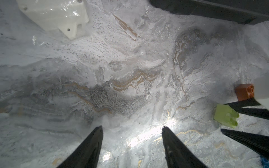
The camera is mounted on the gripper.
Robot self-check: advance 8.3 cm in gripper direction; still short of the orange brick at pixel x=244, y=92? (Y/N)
Y

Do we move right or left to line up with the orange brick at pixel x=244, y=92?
right

